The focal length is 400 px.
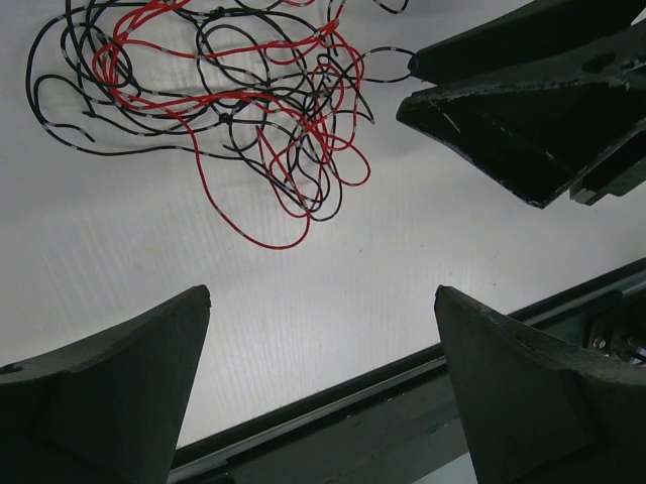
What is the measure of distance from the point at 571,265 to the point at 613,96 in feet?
1.010

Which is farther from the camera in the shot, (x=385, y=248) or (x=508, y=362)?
(x=385, y=248)

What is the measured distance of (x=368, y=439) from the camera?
35.2cm

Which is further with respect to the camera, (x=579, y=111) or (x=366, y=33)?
(x=366, y=33)

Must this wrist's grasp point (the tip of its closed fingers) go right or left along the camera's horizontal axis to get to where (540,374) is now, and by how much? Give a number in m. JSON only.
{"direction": "right", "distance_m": 0.043}

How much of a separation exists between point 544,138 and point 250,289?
0.577 ft

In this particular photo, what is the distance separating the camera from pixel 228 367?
26.1cm

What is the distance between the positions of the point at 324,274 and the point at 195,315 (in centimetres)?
14.2

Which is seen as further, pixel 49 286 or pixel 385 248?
pixel 385 248

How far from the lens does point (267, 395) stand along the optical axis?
0.933 ft

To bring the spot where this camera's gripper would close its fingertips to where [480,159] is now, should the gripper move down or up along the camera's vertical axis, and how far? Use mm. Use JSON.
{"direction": "up", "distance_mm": 58}

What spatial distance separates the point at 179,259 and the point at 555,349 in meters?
0.189

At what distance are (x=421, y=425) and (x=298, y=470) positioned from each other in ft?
0.417

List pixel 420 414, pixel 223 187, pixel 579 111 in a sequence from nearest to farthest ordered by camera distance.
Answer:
pixel 579 111, pixel 223 187, pixel 420 414

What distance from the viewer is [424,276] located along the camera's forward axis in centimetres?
31.0

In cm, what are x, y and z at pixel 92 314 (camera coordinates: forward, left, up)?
(21.0, 12.5, -3.5)

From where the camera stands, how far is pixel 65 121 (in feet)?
0.570

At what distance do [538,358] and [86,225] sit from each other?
199 millimetres

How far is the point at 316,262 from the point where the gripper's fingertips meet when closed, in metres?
0.112

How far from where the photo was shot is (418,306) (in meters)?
0.319

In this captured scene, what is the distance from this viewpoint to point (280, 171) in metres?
0.227

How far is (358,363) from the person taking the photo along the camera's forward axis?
31.4 cm

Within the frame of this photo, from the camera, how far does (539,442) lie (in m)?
0.077

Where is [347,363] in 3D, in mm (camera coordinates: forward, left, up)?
(308, -17, -90)

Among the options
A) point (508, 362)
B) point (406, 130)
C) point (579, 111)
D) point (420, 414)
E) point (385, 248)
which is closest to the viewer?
point (508, 362)

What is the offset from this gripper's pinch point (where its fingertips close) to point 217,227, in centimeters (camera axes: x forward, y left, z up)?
(7.3, 5.9, 2.9)

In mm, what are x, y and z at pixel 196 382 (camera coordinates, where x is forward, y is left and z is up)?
(253, 83, -86)
